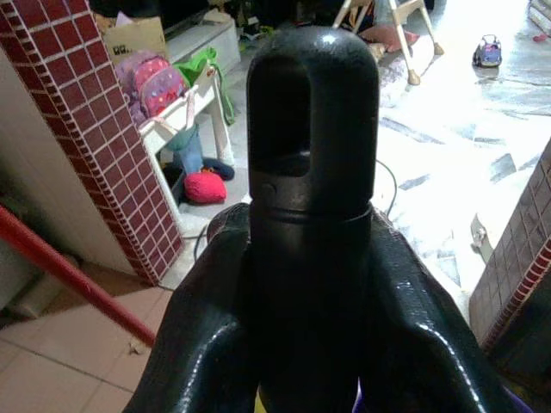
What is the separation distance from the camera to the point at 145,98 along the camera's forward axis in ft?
3.226

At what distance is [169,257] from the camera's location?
1080 mm

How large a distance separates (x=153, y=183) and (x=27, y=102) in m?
0.340

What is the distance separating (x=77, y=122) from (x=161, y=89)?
334 mm

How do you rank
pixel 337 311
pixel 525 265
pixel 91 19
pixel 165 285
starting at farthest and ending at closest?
1. pixel 165 285
2. pixel 91 19
3. pixel 525 265
4. pixel 337 311

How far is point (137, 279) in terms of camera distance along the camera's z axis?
3.530 ft

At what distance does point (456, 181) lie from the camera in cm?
119.3

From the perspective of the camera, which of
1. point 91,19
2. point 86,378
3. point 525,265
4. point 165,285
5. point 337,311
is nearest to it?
point 337,311

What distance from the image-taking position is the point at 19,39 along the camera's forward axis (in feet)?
2.047

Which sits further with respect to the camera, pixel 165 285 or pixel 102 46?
pixel 165 285

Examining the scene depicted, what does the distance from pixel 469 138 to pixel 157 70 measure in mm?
1163

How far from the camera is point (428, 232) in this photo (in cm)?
106.0

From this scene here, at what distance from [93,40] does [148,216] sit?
451 millimetres

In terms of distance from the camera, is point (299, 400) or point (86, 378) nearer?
point (299, 400)

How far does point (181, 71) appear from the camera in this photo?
1.141 meters

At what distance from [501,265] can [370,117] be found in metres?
0.821

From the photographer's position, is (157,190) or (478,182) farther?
(478,182)

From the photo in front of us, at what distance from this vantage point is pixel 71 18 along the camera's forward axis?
0.694 m

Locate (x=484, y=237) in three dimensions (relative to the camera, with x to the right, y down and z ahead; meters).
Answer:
(0.569, 0.089, 0.948)

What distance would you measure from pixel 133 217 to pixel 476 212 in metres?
1.008

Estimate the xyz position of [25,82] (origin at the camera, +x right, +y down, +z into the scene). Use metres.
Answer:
(-0.498, -0.244, 0.693)

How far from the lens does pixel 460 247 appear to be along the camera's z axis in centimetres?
100.5

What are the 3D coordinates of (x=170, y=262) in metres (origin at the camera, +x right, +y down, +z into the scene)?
(-0.327, 0.183, 1.091)
